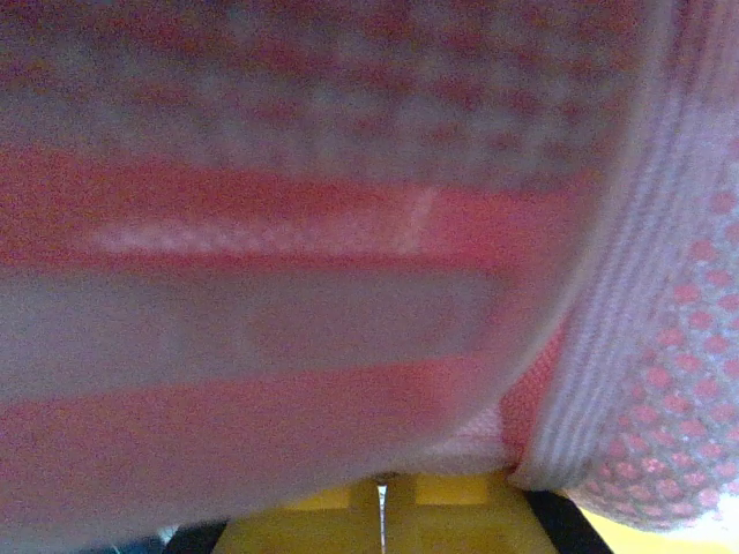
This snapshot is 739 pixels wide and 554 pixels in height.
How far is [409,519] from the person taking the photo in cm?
5.8

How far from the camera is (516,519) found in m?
0.06
